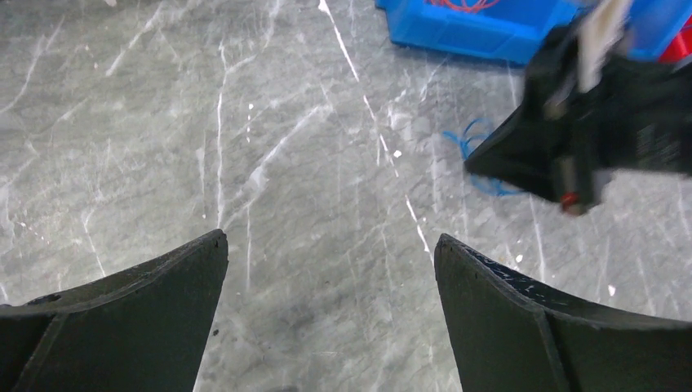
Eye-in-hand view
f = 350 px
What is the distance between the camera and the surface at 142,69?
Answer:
It's roughly 26.2 cm from the lens.
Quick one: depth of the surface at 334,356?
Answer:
Somewhere near 23.9 cm.
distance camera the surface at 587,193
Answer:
Roughly 19.8 cm from the viewpoint.
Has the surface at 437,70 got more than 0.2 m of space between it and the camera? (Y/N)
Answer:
Y
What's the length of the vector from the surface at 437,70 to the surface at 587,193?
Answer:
That's roughly 20.6 cm.
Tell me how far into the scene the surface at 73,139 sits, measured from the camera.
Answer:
I'd say 23.2 cm.
